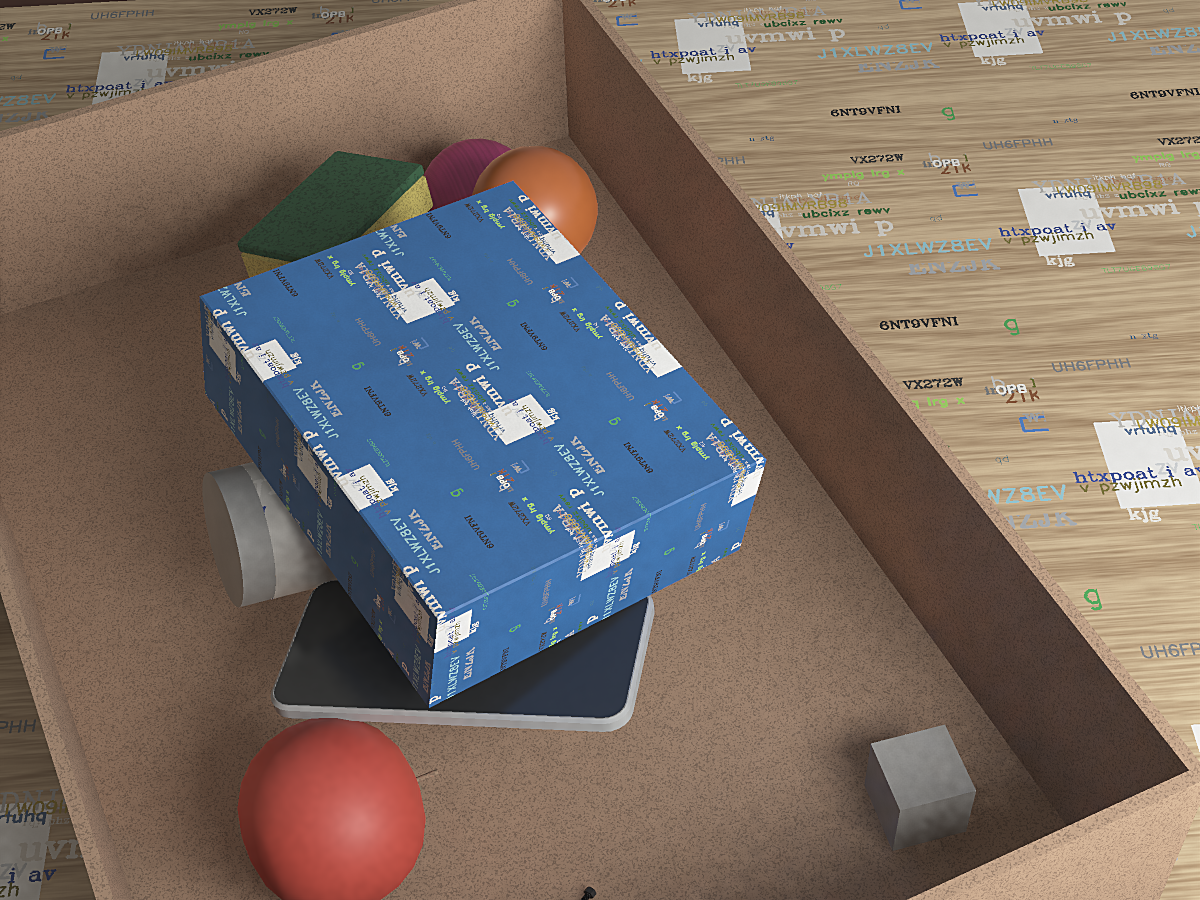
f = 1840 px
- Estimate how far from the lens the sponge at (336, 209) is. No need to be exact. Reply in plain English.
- Somewhere near 96 centimetres.
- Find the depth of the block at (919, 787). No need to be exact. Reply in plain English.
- That's 80 centimetres.
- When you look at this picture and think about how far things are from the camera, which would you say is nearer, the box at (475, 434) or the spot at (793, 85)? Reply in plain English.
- The box at (475, 434), it seems.
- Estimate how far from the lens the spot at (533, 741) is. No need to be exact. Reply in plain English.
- Around 86 centimetres.
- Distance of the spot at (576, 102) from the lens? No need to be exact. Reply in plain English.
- I'd estimate 111 centimetres.
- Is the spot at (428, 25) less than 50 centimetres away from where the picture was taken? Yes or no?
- no
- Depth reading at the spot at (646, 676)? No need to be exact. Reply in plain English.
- I'd say 88 centimetres.
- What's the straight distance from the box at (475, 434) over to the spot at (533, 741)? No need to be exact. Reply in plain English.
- Roughly 17 centimetres in a straight line.
